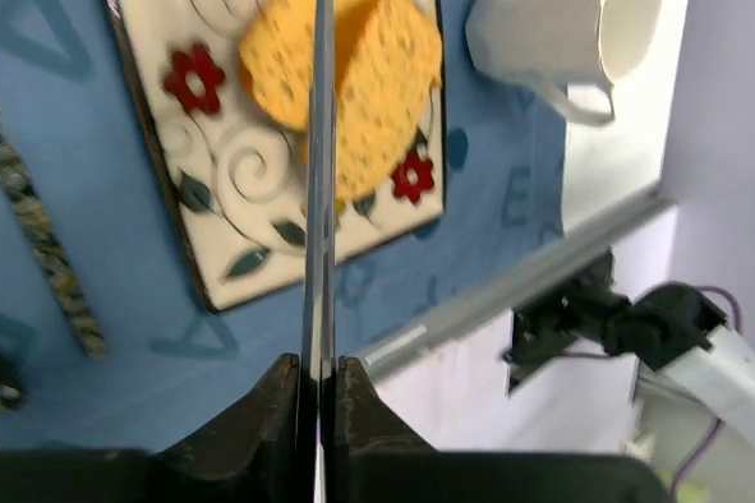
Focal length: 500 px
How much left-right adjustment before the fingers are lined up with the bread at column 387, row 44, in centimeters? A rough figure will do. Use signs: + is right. 3
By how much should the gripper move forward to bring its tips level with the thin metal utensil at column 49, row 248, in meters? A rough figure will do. 0.10
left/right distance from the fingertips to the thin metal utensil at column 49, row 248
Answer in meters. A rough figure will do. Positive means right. -0.14
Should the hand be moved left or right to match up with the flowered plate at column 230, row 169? left
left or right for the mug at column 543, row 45 right
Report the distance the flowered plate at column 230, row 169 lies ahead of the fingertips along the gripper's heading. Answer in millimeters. 167
